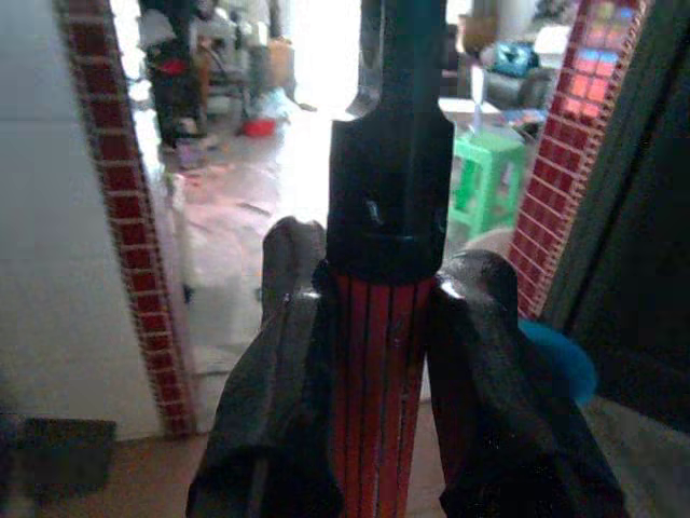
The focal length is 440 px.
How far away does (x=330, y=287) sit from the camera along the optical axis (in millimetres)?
81

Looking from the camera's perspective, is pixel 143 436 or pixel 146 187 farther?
pixel 143 436

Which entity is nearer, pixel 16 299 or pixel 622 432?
pixel 16 299

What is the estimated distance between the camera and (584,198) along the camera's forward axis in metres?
0.945

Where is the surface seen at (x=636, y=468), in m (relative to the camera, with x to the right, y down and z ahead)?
(0.644, 0.475, 0.982)

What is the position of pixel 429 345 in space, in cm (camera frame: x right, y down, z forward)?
(1.6, 1.7, 8.5)

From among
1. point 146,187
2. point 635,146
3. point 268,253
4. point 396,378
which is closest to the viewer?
point 396,378

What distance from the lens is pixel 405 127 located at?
0.230ft

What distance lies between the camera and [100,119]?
0.633m

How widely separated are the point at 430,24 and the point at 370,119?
1.6cm

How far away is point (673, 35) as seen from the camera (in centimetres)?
79.1

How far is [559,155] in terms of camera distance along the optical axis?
999 mm

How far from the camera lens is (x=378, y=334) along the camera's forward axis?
84 mm

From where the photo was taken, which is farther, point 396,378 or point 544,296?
point 544,296

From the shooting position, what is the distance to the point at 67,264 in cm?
74.5

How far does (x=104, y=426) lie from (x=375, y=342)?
106.2 cm

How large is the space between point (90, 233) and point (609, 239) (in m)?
1.051

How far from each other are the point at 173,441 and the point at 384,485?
1038 millimetres

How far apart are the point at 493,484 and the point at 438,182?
47 mm

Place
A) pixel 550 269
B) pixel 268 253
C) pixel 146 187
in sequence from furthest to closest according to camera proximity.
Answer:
1. pixel 550 269
2. pixel 146 187
3. pixel 268 253

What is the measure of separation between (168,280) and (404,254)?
824mm

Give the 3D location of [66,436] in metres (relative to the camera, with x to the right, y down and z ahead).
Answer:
(-0.585, 0.372, 0.907)

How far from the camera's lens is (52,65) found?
1.937ft
